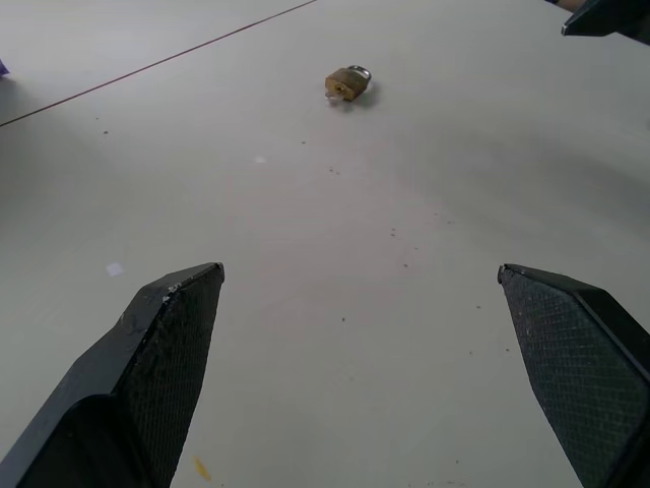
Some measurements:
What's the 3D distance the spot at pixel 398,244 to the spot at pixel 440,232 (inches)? ~1.2 in
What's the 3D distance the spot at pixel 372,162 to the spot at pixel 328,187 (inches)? ~1.6 in
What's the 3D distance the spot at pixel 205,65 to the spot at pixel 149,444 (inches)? ~10.7 in
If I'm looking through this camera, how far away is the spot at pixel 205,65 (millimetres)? ~276 mm
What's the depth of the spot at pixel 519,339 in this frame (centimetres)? ~9.4 cm
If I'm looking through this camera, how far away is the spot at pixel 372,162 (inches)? ~9.9 in
